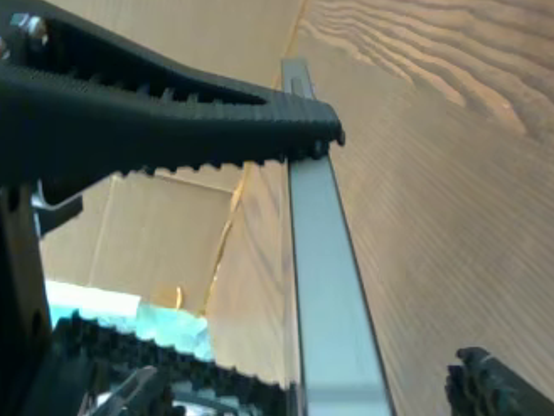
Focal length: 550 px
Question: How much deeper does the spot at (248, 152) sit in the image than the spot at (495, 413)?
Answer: ~2.2 centimetres

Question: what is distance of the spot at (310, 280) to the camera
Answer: ~7.7 centimetres

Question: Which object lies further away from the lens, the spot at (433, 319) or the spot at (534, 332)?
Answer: The spot at (433, 319)

